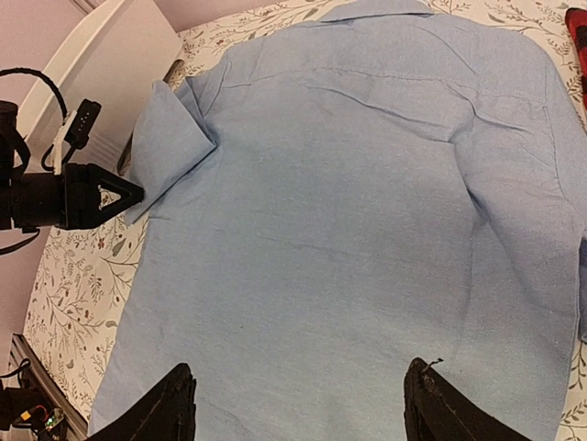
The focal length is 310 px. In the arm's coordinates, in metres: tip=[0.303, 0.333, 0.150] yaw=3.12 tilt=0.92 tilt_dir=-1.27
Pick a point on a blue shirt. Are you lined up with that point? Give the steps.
Blue shirt: at (365, 187)
Spot straight below the gripper: (372, 359)
Error right in the picture ≈ 0.008 m, ignoring height (the point only appears left of the landing spot because of the viewpoint)
Error up in the picture ≈ 0.132 m
Picture right, in the arm's axes = (cos(yaw), sin(yaw)) = (cos(3.12), sin(3.12)) = (-1.000, 0.022)
Picture up, in the arm's axes = (-sin(yaw), cos(yaw)) = (-0.022, -1.000)
Move = error right × picture right + error up × picture up = 0.008 × (-1.000, 0.022) + 0.132 × (-0.022, -1.000) = (-0.011, -0.132) m
Target = tip + move = (0.303, 0.333) + (-0.011, -0.132) = (0.292, 0.201) m
Distance to move = √((-0.011)² + (-0.132)²) = 0.132 m
Lined up (within 0.02 m)? 0.132 ≥ 0.02, so no
